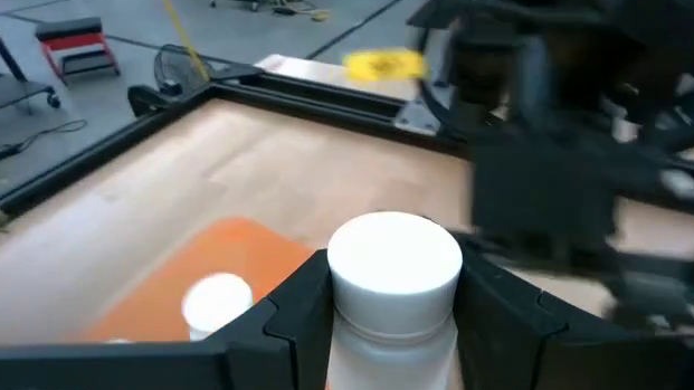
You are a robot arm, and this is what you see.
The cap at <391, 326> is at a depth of 3 inches.
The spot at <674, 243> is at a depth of 12 inches.
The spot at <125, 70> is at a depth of 108 inches.
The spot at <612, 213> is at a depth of 5 inches.
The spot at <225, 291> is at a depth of 8 inches.
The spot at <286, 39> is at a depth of 125 inches.
